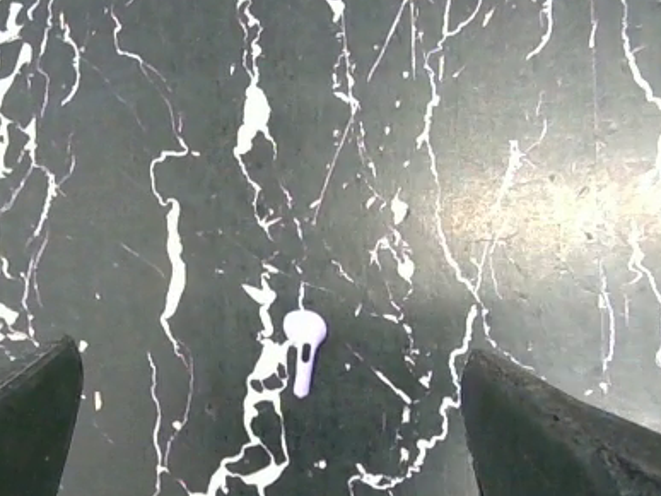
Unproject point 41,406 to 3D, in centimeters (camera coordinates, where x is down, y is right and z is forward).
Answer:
(3.0, -5.5, 12.2)

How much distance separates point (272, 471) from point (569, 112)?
0.571ft

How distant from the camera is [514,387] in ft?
0.390

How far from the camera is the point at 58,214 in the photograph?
28.2 centimetres

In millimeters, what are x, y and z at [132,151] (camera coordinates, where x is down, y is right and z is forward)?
(-40, -83, 277)

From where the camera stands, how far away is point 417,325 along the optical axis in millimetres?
253

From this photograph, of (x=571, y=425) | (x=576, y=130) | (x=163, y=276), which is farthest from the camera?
(x=163, y=276)

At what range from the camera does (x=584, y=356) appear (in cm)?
24.3

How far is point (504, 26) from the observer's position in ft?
0.833

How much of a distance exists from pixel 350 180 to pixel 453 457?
0.362ft

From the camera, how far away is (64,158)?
0.928 feet

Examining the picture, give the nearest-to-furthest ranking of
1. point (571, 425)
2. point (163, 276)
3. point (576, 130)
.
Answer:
point (571, 425)
point (576, 130)
point (163, 276)

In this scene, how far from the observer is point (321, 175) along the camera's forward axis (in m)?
0.263

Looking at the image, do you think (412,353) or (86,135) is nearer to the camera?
(412,353)

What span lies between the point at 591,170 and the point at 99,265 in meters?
0.195

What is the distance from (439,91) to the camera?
25.7cm

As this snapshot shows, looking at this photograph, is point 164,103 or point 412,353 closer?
point 412,353

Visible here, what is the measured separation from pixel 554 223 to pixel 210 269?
0.430 feet

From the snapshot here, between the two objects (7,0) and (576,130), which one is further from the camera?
(7,0)

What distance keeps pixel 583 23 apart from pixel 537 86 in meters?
0.027

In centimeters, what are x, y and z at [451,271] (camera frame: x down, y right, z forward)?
(0.9, 4.4, 25.2)

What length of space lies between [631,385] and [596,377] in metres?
0.011

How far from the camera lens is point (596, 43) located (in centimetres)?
24.8
